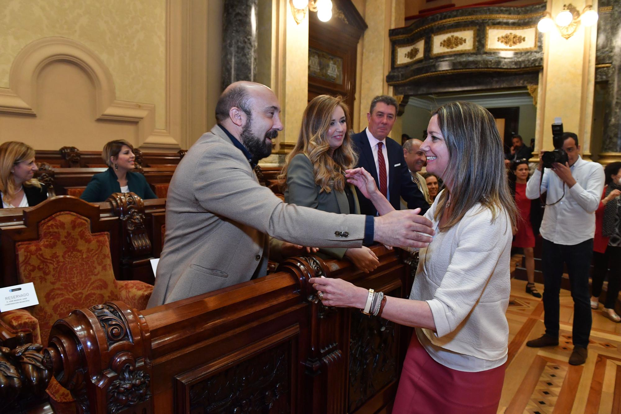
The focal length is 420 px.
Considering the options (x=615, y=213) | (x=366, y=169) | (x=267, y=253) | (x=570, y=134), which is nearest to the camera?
(x=267, y=253)

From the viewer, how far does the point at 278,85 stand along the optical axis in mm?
6109

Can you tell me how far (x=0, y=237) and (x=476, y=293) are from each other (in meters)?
1.98

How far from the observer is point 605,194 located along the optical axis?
424cm

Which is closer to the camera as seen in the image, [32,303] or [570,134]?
[32,303]

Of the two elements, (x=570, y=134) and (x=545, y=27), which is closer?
(x=570, y=134)

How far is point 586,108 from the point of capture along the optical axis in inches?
258

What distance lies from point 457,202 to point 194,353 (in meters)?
0.88

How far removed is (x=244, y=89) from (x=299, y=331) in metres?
0.86

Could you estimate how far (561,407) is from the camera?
2.45 meters

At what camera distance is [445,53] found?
7449 mm

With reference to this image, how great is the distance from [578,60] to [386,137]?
5.42 metres

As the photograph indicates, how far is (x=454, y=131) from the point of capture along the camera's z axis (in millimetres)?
1296

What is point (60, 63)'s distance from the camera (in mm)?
4883

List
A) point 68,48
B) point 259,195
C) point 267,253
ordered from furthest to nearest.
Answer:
point 68,48, point 267,253, point 259,195

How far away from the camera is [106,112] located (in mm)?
5215

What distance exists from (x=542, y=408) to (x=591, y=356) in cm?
102

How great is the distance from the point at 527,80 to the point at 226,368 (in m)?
7.55

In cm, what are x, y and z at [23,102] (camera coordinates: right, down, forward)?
(-314, -115, 460)

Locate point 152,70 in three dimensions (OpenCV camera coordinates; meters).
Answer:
(-2.10, -1.81, 5.59)

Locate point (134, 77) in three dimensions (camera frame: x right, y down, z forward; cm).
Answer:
(-228, -168, 544)

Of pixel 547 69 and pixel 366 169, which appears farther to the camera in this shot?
pixel 547 69

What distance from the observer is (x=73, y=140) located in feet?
16.7
